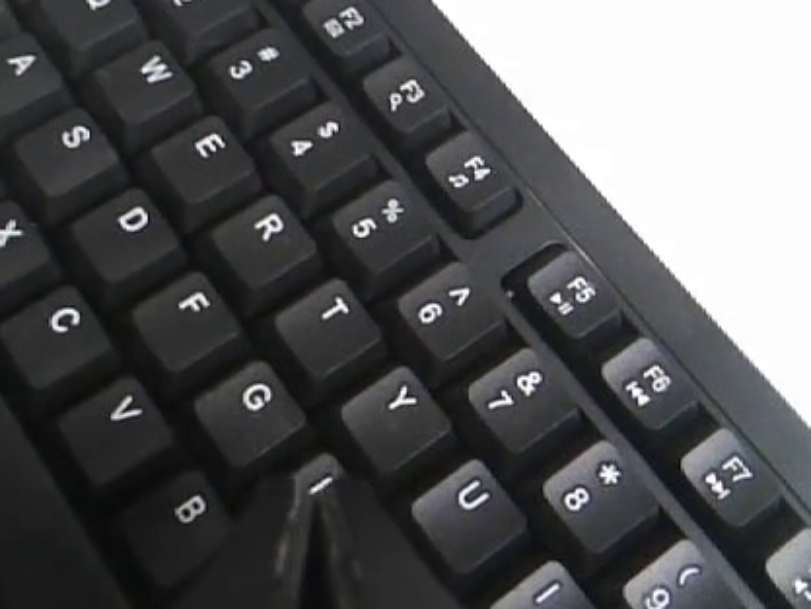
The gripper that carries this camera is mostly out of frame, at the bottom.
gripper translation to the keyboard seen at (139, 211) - left by 0.029 m, up by 0.035 m, forward by 0.062 m
